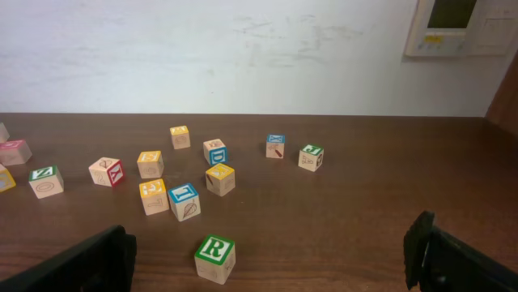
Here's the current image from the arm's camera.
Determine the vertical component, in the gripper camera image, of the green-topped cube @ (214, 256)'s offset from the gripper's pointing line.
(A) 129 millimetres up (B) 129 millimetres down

B

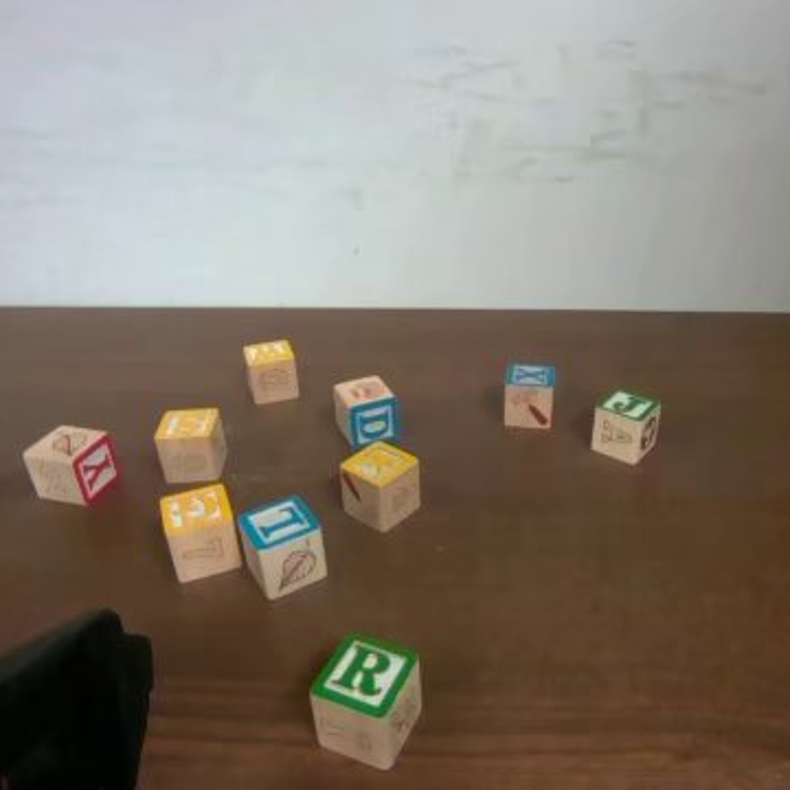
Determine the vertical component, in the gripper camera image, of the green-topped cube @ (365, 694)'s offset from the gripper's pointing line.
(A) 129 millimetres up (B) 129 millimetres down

B

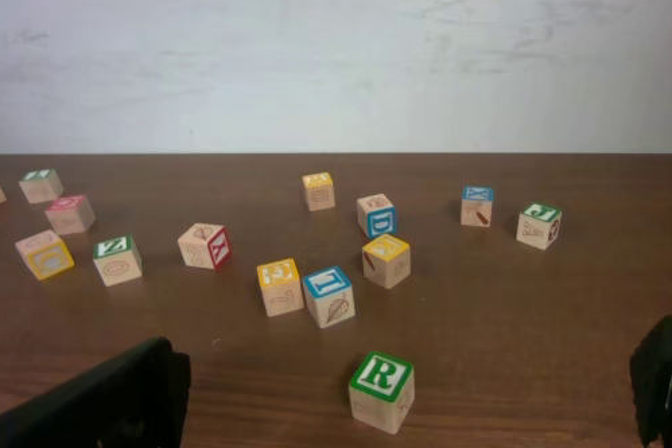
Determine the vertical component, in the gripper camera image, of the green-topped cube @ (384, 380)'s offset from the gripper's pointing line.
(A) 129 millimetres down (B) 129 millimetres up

A

